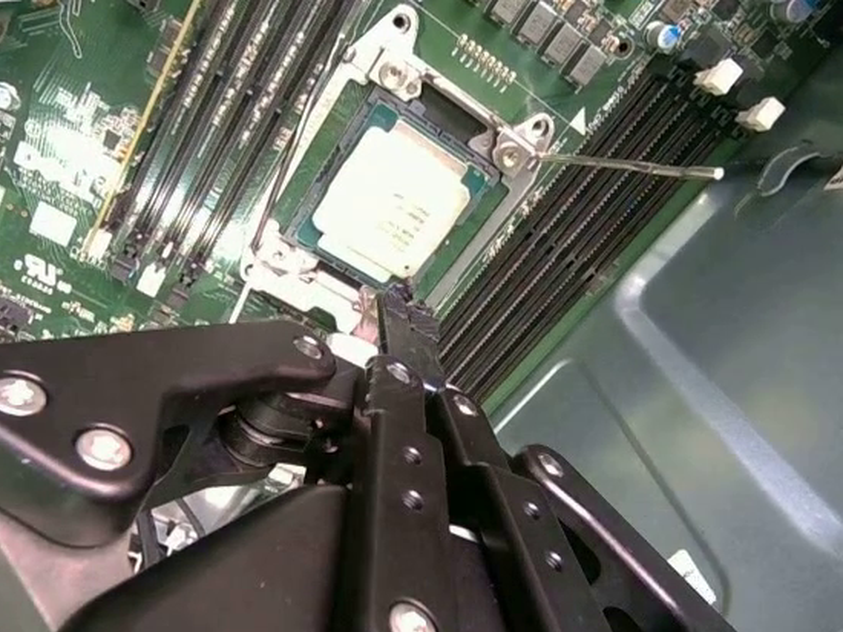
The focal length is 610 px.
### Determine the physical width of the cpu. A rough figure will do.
About 43 mm, judging by the image.

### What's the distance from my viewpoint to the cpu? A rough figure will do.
Around 202 mm.

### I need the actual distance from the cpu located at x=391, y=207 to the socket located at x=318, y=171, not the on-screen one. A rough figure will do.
Around 27 mm.

